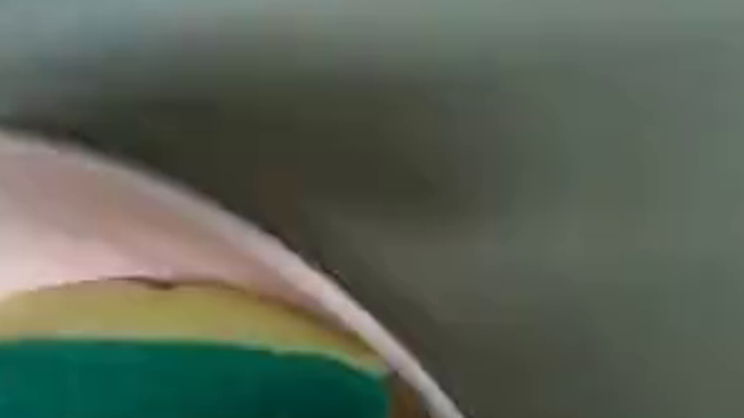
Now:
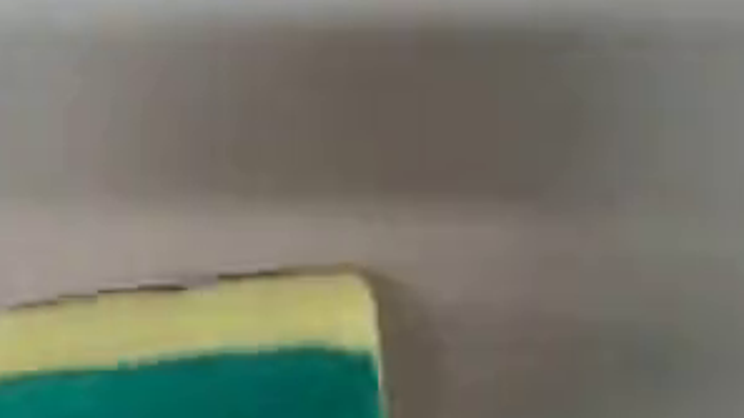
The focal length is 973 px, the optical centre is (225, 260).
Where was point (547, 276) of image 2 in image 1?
out of view
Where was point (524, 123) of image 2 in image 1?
out of view
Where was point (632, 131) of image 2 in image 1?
out of view
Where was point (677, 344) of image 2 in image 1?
out of view
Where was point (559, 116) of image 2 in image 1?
out of view
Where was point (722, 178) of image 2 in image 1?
out of view
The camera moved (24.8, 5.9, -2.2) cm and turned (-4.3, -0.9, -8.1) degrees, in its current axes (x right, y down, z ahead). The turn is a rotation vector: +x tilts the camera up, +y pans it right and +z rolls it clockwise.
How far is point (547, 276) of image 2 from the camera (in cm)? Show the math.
Same point in image 1: out of view, so can't triangulate
Depth by eye ≈ 16.1 cm
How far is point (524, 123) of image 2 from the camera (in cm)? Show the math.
Same point in image 1: out of view, so can't triangulate
Depth by eye ≈ 15.4 cm
